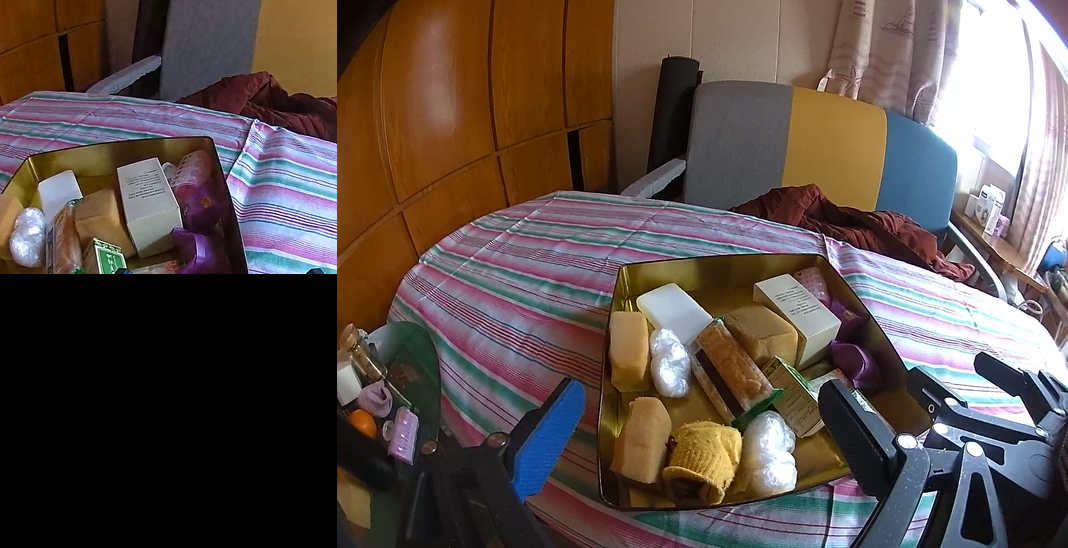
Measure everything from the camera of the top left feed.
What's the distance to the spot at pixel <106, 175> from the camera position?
38.0 centimeters
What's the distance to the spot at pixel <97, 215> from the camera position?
23.1 centimeters
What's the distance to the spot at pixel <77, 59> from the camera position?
128.2 centimeters
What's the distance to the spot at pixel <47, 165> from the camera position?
37.1 centimeters
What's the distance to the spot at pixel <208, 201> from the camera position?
25.7 centimeters
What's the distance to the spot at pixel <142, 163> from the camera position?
30.9 centimeters
